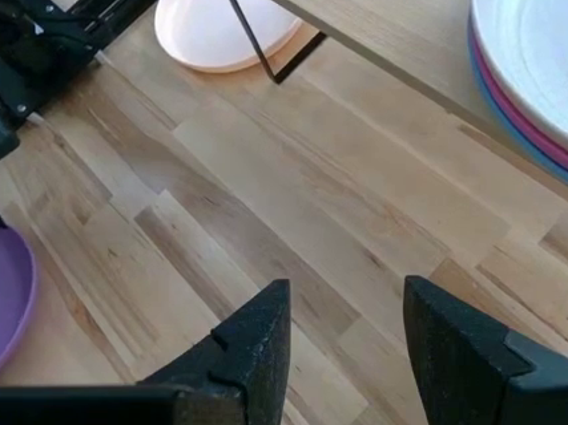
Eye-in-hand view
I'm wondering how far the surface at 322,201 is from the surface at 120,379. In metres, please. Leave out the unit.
0.239
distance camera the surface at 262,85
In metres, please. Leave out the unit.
0.461
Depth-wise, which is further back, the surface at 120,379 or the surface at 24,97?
surface at 24,97
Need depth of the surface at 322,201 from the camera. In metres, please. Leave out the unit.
0.393
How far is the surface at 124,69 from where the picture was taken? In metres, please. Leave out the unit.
0.527
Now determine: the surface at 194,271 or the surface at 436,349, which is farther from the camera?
surface at 194,271
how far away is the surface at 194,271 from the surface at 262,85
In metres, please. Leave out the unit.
0.207
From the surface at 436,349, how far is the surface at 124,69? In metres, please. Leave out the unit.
0.535
